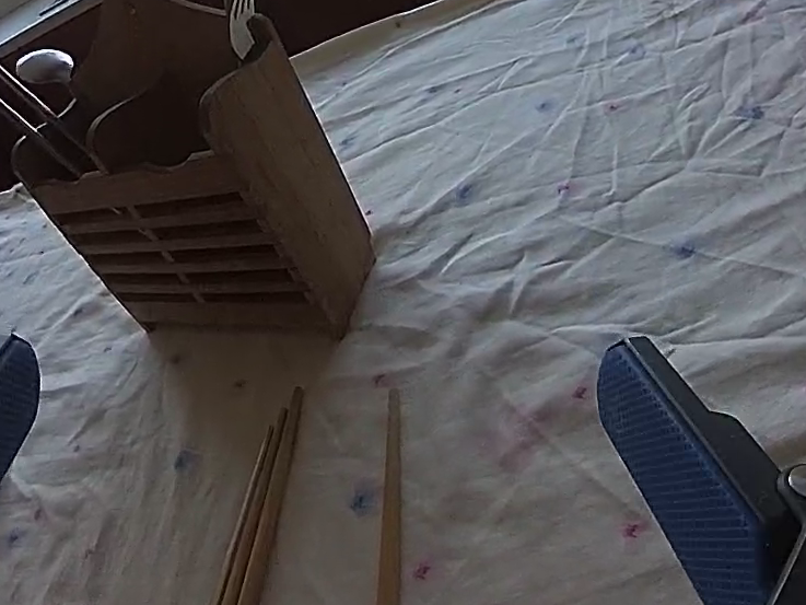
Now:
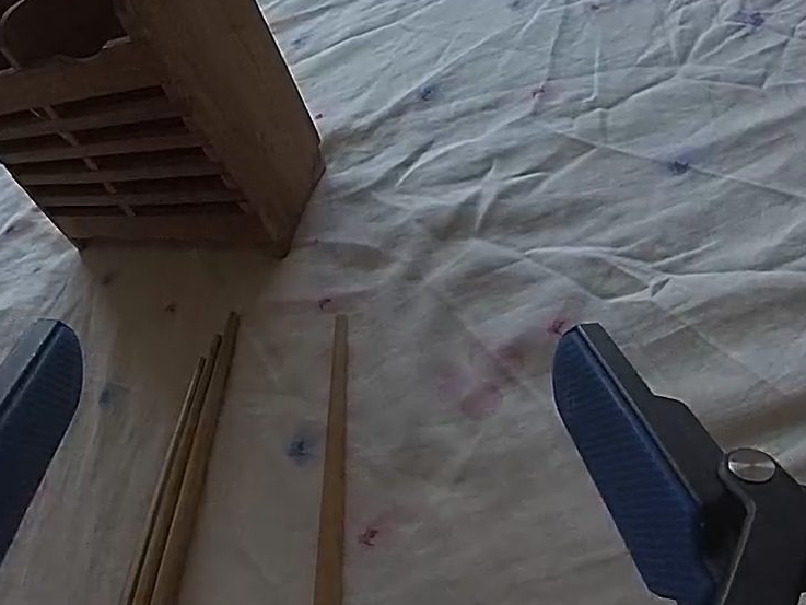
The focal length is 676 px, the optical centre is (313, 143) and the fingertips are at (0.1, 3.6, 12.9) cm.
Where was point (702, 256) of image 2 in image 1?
[704, 328]
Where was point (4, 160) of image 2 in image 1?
[82, 250]
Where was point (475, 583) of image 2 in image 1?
out of view
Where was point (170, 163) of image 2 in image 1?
[242, 258]
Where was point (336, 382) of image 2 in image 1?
[391, 445]
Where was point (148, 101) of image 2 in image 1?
[225, 205]
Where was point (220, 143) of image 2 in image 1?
[288, 242]
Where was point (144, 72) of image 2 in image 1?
[224, 181]
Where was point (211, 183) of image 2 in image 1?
[279, 276]
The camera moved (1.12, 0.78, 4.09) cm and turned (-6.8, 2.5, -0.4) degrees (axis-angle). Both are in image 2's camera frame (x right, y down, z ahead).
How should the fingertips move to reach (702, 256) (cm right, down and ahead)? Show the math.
In image 1: (704, 328)
Lens distortion: too large to triangulate
Estimated depth ≈ 19.9 cm
Right of the camera ≈ 13.2 cm
Down from the camera ≈ 3.8 cm
Offset = (right, down, depth) - fingertips = (13.2, 3.8, 19.9) - (0.1, 3.6, 12.9) = (13.1, 0.2, 7.0) cm
If I closed now, would that point be between the fingertips? no
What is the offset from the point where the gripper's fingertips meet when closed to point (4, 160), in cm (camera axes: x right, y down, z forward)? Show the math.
In image 1: (82, 250)
Lens distortion: too large to triangulate
Estimated depth ≈ 31.9 cm
Right of the camera ≈ -15.8 cm
Down from the camera ≈ 0.8 cm
Offset = (right, down, depth) - fingertips = (-15.8, 0.8, 31.9) - (0.1, 3.6, 12.9) = (-15.9, -2.8, 19.0) cm
If I closed now, would that point be between the fingertips? no
